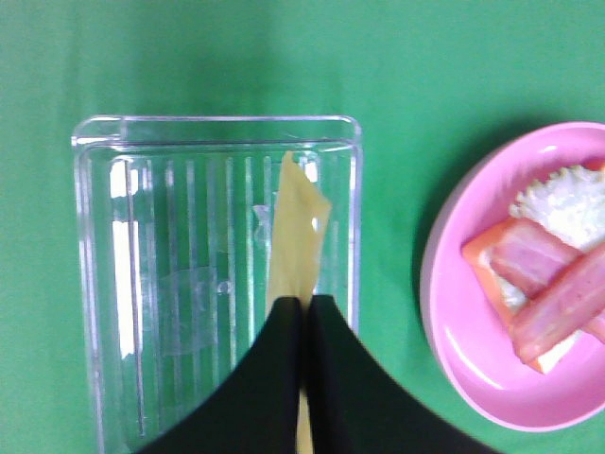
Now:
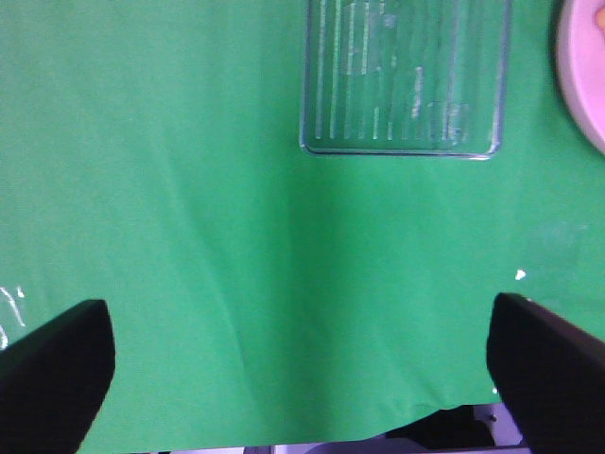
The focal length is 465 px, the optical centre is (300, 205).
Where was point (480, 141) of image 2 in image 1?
hidden
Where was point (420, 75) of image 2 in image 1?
hidden
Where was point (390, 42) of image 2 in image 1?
[228, 309]
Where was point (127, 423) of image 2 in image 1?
out of view
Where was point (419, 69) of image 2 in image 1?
hidden
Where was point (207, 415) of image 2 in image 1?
out of view
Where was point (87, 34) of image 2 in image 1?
out of view
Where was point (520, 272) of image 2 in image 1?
out of view
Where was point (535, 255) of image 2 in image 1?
out of view
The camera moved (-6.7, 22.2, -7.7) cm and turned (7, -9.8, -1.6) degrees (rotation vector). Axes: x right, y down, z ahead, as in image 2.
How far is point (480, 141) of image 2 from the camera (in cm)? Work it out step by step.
In image 1: hidden, so can't triangulate
Estimated depth ≈ 37.0 cm
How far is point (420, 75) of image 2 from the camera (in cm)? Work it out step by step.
In image 1: hidden, so can't triangulate
Estimated depth ≈ 36.1 cm
